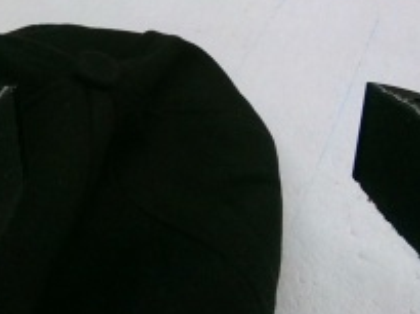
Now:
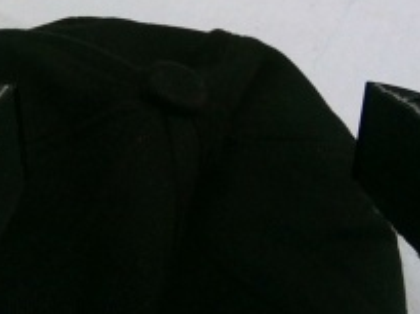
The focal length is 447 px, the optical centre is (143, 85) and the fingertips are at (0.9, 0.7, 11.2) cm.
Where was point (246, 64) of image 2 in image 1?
[164, 54]
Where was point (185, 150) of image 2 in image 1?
[102, 114]
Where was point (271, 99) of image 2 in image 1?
[185, 82]
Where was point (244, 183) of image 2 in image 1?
[160, 144]
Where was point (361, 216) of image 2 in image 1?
[251, 167]
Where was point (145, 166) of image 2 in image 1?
[72, 126]
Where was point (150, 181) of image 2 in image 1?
[76, 136]
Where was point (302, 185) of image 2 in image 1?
[206, 145]
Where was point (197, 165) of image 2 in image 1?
[112, 125]
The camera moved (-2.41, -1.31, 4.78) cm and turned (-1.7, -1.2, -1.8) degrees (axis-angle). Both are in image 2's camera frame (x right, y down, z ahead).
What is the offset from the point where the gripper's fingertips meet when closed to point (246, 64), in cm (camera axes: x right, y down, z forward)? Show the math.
In image 1: (164, 54)
Lens distortion: small
Corrected for the turn = (164, 54) rotated by (1.7, 1.2, 1.8) degrees = (175, 41)
Parallax in x = 175 − 246 = -71 px
Pixels from centre = 175 − 143 = 32 px
Depth = (focal length × move right − pixels from centre × move ahead) ÷ parallax = (447 × (-2.41) − 32 × 4.78) ÷ (-71) = (-1077.27 − 152.96) ÷ (-71) = -1230.23 ÷ (-71) = 17.3 cm
Right of the camera = (x − centre x) × depth ÷ focal length = (246 − 143) × 17.3 ÷ 447 = 4.0 cm
Down from the camera = (y − centre y) × depth ÷ focal length = (64 − 85) × 17.3 ÷ 447 = -0.8 cm
From the fingertips = (right, down, depth) − fingertips = (4.0, -0.8, 17.3) − (0.9, 0.7, 11.2) = (3.1, -1.5, 6.1) cm
If I closed now, would that point be between the fingertips? no
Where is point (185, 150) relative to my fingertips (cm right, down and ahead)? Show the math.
In image 1: (102, 114)
Lens distortion: small
Corrected for the turn = (102, 114) rotated by (1.7, 1.2, 1.8) degrees = (111, 100)
Parallax in x = 111 − 185 = -74 px
Pixels from centre = 111 − 143 = -32 px
Depth = (focal length × move right − pixels from centre × move ahead) ÷ parallax = (447 × (-2.41) − (-32) × 4.78) ÷ (-74) = (-1077.27 − (-152.96)) ÷ (-74) = -924.31 ÷ (-74) = 12.5 cm
Right of the camera = (x − centre x) × depth ÷ focal length = (185 − 143) × 12.5 ÷ 447 = 1.2 cm
Down from the camera = (y − centre y) × depth ÷ focal length = (150 − 85) × 12.5 ÷ 447 = 1.8 cm
From the fingertips = (right, down, depth) − fingertips = (1.2, 1.8, 12.5) − (0.9, 0.7, 11.2) = (0.3, 1.1, 1.3) cm
If I closed now, would that point be between the fingertips? maybe
